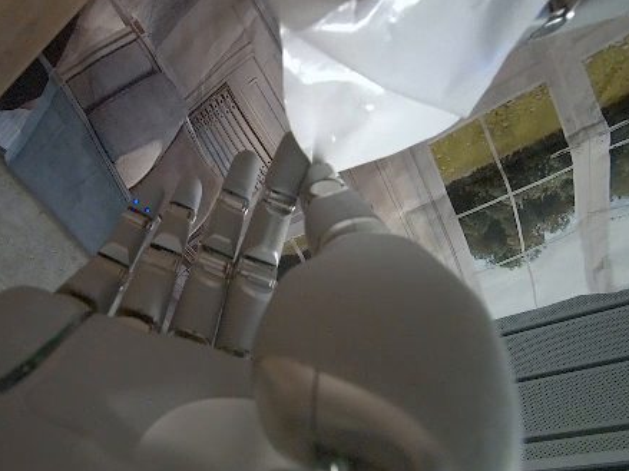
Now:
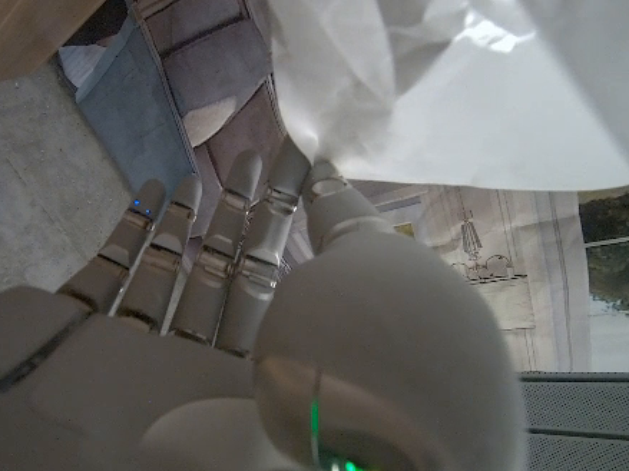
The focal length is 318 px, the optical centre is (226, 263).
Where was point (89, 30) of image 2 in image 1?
[12, 96]
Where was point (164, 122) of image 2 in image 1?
[97, 170]
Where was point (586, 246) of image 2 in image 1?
[458, 217]
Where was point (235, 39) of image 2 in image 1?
[151, 90]
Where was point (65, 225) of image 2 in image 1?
[8, 283]
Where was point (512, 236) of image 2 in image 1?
[406, 220]
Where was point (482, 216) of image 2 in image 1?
[380, 208]
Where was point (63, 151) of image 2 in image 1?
out of view
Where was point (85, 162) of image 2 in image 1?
[22, 219]
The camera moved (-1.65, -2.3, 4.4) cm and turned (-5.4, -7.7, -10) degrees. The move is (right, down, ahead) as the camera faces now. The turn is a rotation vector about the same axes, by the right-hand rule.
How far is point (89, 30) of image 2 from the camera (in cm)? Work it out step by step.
Same point in image 1: (12, 96)
Lens distortion: small, but non-square pixels can throw off triangulation
Estimated depth: about 56.9 cm
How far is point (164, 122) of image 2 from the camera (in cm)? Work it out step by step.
Same point in image 1: (97, 170)
Lens distortion: small, but non-square pixels can throw off triangulation
Estimated depth: about 61.0 cm
